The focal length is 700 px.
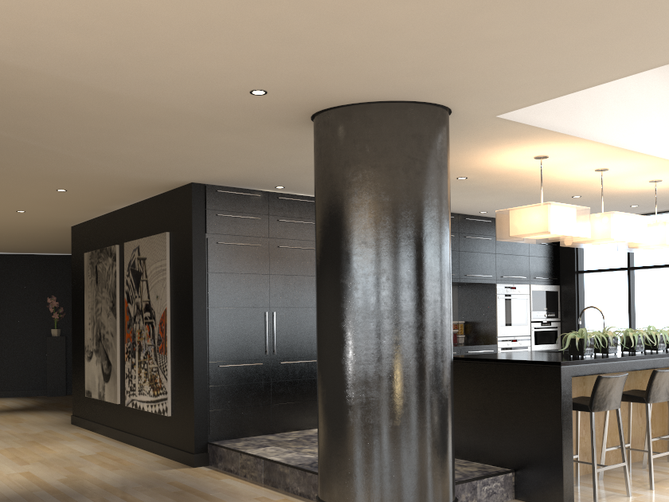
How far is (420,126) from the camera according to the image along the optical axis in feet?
14.6

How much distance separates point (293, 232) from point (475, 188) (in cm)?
196

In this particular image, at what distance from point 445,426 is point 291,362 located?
319 cm

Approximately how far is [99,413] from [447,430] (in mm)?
5735

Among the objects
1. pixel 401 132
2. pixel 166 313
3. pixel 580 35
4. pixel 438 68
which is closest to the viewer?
pixel 580 35

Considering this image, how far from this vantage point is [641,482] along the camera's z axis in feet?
18.9

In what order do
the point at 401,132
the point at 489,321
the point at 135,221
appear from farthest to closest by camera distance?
the point at 489,321 → the point at 135,221 → the point at 401,132

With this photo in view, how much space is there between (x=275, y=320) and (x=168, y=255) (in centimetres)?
127

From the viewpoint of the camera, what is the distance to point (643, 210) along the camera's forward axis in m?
9.13

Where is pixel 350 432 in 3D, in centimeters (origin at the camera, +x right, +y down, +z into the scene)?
(10, 113, 430)

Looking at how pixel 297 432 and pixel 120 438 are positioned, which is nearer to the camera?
pixel 297 432

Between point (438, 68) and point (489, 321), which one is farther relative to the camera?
point (489, 321)

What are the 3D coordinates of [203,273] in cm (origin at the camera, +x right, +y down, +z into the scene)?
(-127, 22, 680)

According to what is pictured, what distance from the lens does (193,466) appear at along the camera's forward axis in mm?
6547

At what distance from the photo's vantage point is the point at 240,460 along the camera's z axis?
6158mm

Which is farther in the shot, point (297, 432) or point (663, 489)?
point (297, 432)

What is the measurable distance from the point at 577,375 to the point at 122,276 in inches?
208

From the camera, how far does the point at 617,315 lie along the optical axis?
9.66 metres

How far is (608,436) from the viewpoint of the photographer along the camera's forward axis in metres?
6.34

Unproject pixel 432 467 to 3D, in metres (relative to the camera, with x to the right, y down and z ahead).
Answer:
(0.60, 1.33, 4.26)

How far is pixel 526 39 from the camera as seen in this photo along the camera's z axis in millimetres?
3509

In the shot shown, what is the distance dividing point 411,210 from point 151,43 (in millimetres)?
1798

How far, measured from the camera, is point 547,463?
506 cm
